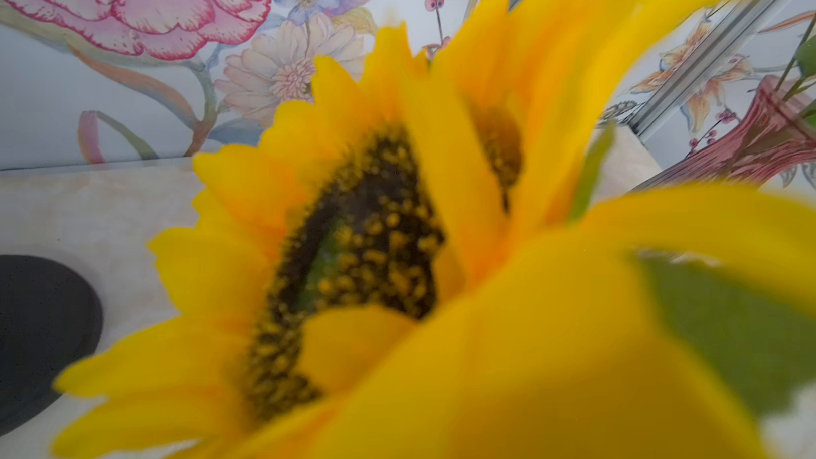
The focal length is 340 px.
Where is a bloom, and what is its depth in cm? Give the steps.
Position in the image: (268, 73)
Opposite edges: (225, 101), (354, 30)
Size in the image = sqrt((354 - 225)^2 + (101 - 30)^2) = 147 px
Physical size ≈ 13.5 cm
Depth = focal length * physical size / size in the image = 340 * 13.5 / 147 = 31.2 cm
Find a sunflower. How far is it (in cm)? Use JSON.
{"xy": [465, 414], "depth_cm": 5.8}
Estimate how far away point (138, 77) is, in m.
0.267
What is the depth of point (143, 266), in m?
0.262
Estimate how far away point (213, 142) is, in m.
0.340
